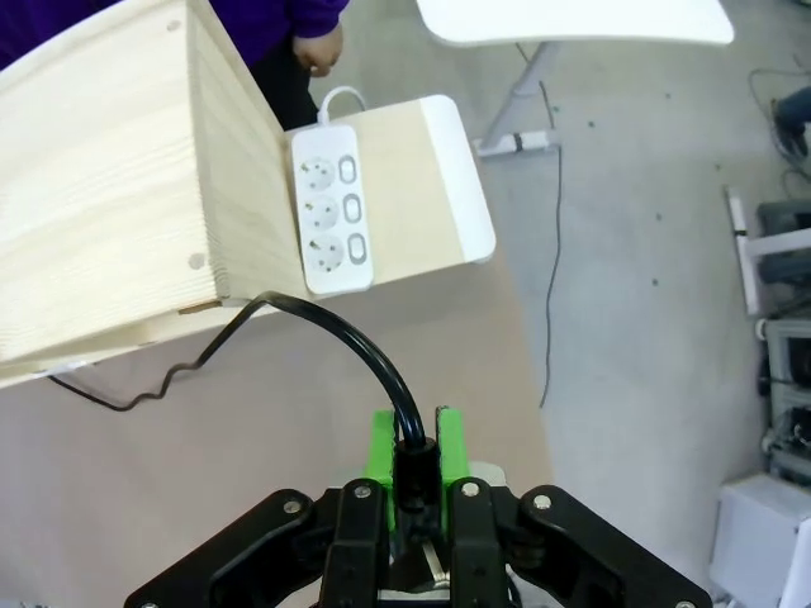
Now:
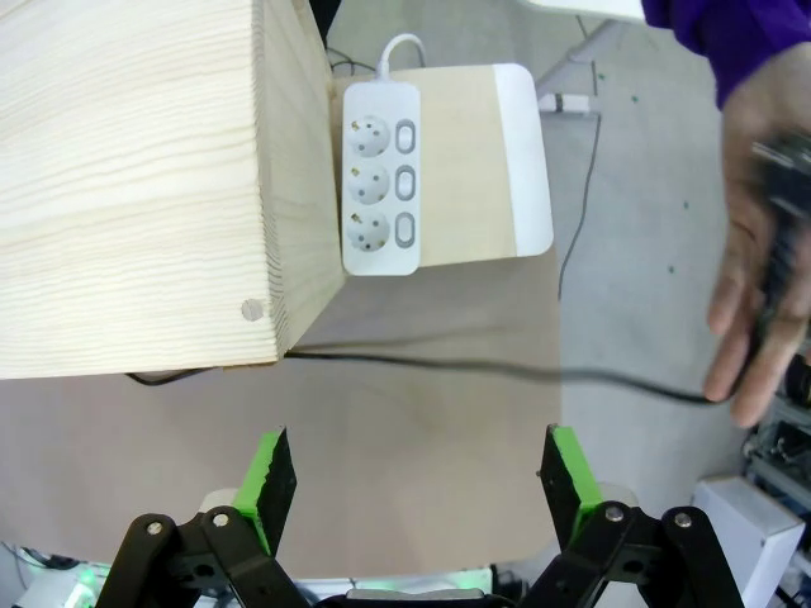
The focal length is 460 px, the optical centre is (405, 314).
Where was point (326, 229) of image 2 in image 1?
[280, 246]
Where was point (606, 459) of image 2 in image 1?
[623, 480]
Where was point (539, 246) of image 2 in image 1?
[484, 249]
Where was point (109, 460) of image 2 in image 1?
[118, 507]
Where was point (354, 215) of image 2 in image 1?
[311, 243]
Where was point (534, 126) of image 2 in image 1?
[461, 142]
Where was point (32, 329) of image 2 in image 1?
[37, 310]
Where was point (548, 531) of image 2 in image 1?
hidden
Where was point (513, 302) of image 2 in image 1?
[474, 309]
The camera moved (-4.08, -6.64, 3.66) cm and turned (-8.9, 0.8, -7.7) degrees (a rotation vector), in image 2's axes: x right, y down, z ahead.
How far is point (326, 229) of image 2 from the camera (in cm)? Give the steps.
Match in image 1: (280, 246)
Lens distortion: small
Corrected for the turn = (280, 246) rotated by (8.9, -0.8, 7.7) degrees = (284, 153)
Parallax in y = 153 - 229 = -76 px
Pixels from centre = 153 - 314 = -161 px
Depth = (focal length · move down - pixels from centre · move ahead) / parallax = (460 · (-6.64) - (-161) · 3.66) / (-76) = (-3054.4 - (-589.26)) / (-76) = -2465.14 / (-76) = 32.4 cm
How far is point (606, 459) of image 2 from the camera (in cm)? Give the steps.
Match in image 1: (623, 480)
Lens distortion: too large to triangulate
Depth by eye ≈ 154.9 cm
